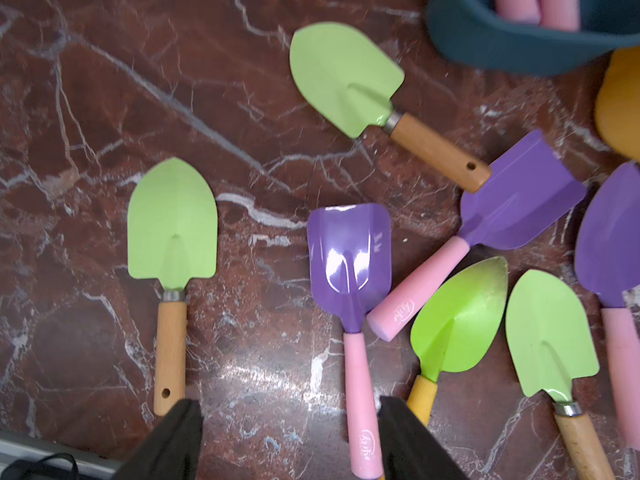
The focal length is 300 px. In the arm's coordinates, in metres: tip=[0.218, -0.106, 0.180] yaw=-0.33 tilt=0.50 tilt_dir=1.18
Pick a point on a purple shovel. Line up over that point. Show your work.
Purple shovel: at (350, 257)
Spot straight below the gripper: (281, 312)
Offset right in the image ≈ 0.056 m
Offset up in the image ≈ 0.046 m
Image right, in the arm's axes = (cos(yaw), sin(yaw)) = (cos(-0.33), sin(-0.33)) = (0.946, -0.324)
Image up, in the arm's axes = (-sin(yaw), cos(yaw)) = (0.324, 0.946)
Move = offset right × image right + offset up × image up = 0.056 × (0.946, -0.324) + 0.046 × (0.324, 0.946) = (0.068, 0.025) m
New position = tip + move = (0.218, -0.106) + (0.068, 0.025) = (0.286, -0.081) m
Distance to move = √(0.068² + 0.025²) = 0.072 m
Lined up before moving (within 0.02 m)? 0.072 ≥ 0.02, so no
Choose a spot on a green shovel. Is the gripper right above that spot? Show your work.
Green shovel: at (172, 229)
Spot straight below the gripper: (281, 312)
Offset right in the image ≈ -0.094 m
Offset up in the image ≈ 0.068 m
Image right, in the arm's axes = (cos(yaw), sin(yaw)) = (cos(-0.33), sin(-0.33)) = (0.946, -0.324)
Image up, in the arm's axes = (-sin(yaw), cos(yaw)) = (0.324, 0.946)
Move = offset right × image right + offset up × image up = -0.094 × (0.946, -0.324) + 0.068 × (0.324, 0.946) = (-0.067, 0.095) m
New position = tip + move = (0.218, -0.106) + (-0.067, 0.095) = (0.151, -0.011) m
Distance to move = √((-0.067)² + 0.095²) = 0.116 m
Lined up (within 0.02 m)? 0.116 ≥ 0.02, so no
